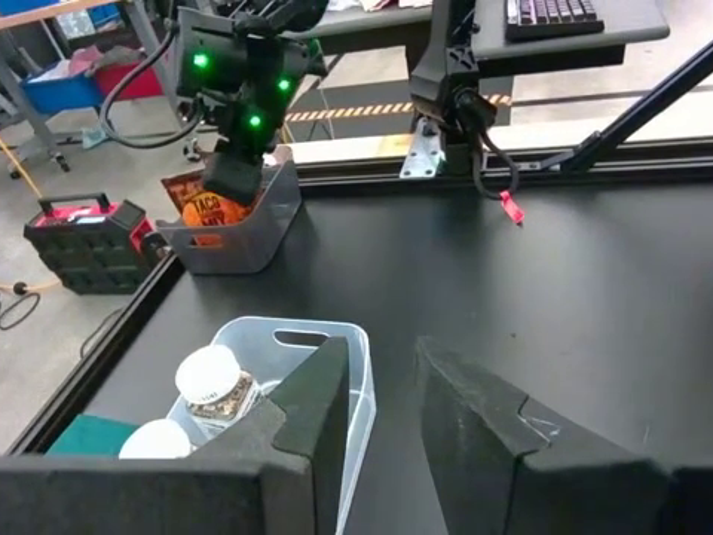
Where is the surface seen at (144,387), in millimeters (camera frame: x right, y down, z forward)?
(-225, 127, 501)

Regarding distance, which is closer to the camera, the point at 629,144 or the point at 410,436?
the point at 410,436

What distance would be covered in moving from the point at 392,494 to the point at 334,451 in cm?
33.8

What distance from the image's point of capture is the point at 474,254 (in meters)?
0.558

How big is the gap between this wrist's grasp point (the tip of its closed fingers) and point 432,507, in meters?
0.293

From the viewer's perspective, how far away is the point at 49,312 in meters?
2.179

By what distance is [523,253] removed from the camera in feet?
1.784

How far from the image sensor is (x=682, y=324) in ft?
1.420

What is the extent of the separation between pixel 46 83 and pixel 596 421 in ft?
12.739

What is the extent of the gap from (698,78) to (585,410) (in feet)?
1.266

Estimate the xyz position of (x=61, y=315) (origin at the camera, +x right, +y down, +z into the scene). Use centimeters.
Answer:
(-134.9, 22.1, 213.8)

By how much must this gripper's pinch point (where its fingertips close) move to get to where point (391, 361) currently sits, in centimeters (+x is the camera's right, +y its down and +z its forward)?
(2.7, 7.1, 35.5)

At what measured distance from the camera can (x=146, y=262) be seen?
6.510ft

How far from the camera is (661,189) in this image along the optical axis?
1.910 feet

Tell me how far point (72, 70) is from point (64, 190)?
2.677 feet

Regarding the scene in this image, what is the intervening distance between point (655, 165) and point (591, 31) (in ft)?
1.244

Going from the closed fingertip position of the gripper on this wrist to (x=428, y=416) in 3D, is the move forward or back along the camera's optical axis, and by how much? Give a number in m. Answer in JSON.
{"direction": "back", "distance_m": 0.020}

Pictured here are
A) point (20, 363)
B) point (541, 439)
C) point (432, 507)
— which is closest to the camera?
point (541, 439)

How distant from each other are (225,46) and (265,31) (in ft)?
0.129

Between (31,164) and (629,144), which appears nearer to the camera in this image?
(629,144)

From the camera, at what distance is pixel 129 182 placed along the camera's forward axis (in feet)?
10.498

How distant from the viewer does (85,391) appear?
19.84 inches

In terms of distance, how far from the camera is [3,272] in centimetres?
255.9

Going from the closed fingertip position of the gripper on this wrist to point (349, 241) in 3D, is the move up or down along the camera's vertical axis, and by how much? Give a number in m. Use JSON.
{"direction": "up", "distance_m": 0.054}

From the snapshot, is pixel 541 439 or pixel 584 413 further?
pixel 584 413

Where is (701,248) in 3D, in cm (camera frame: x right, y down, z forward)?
(35.0, -1.9, 49.7)

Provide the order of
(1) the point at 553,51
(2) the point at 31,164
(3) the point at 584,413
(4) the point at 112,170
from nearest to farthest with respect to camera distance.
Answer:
(3) the point at 584,413
(1) the point at 553,51
(4) the point at 112,170
(2) the point at 31,164
